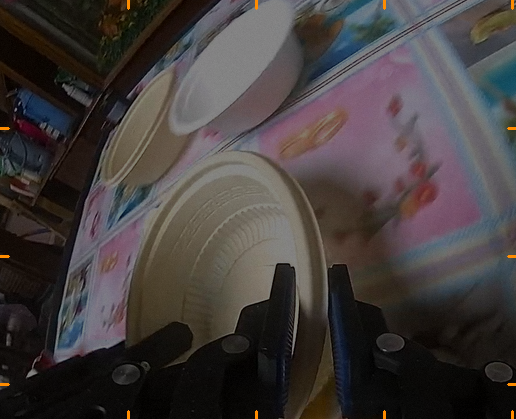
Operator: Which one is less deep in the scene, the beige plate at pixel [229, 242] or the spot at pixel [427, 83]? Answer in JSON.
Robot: {"value": "spot at pixel [427, 83]"}
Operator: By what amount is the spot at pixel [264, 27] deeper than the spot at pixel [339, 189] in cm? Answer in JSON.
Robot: {"value_cm": 8.6}
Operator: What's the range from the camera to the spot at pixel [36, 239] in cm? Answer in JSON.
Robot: {"value_cm": 369.9}
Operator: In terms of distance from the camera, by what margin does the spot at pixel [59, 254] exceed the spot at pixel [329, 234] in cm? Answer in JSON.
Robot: {"value_cm": 352.4}
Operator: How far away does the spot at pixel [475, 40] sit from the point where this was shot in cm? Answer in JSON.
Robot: {"value_cm": 15.2}
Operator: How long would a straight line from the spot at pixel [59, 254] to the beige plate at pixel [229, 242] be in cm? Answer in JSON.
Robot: {"value_cm": 422.4}
